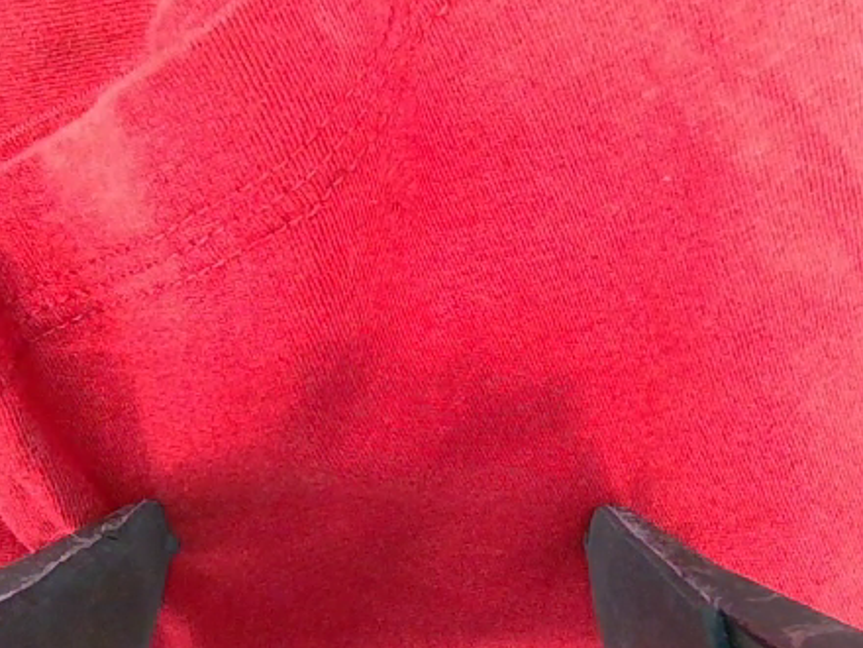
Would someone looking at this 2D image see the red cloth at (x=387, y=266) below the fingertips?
No.
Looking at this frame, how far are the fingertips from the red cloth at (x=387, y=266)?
It's 51 millimetres.
